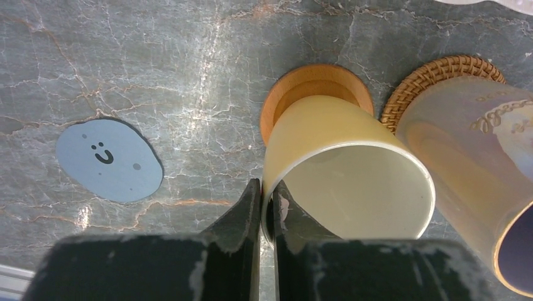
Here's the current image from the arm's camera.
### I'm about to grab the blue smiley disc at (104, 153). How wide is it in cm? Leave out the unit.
8.7

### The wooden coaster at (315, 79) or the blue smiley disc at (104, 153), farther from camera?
blue smiley disc

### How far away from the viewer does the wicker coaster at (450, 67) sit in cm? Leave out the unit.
19.4

